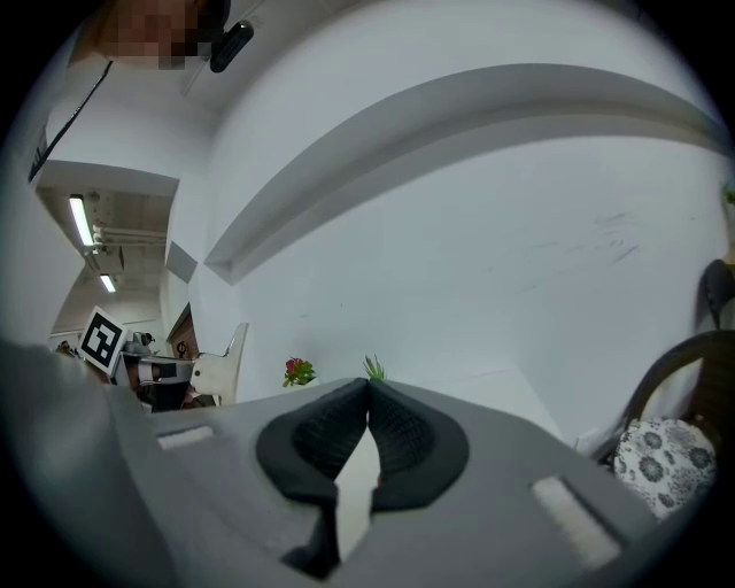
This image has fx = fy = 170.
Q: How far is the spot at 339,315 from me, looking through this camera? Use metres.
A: 0.562 metres.
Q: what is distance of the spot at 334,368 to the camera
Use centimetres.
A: 58.6 centimetres.
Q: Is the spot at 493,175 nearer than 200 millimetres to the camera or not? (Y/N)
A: N.
